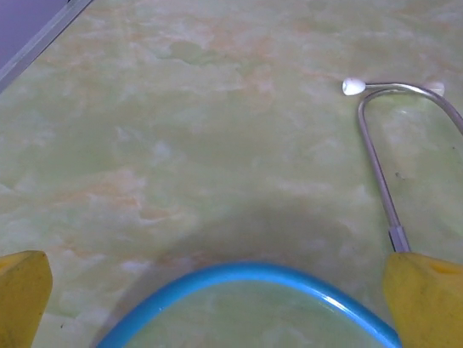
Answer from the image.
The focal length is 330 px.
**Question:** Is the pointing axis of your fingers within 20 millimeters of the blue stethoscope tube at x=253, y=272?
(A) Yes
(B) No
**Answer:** B

